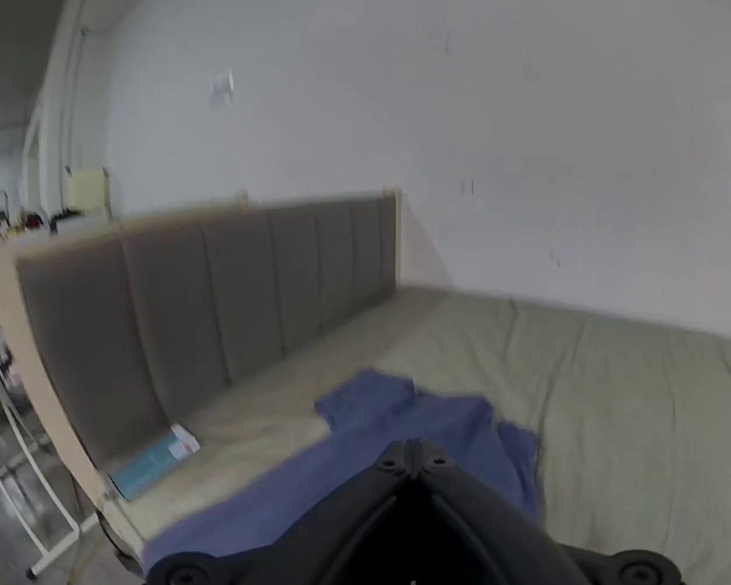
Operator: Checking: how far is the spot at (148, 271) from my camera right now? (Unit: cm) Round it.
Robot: 46 centimeters
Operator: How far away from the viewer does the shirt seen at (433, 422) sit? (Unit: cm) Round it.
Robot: 48 centimeters
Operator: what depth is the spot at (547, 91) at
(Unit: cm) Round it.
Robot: 86 centimeters
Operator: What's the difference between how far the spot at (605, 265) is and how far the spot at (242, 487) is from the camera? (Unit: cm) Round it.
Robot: 53 centimeters
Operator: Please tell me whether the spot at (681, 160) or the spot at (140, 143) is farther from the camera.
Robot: the spot at (140, 143)
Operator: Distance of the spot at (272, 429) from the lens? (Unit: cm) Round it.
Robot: 52 centimeters
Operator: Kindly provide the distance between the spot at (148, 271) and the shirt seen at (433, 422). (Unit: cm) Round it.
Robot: 51 centimeters
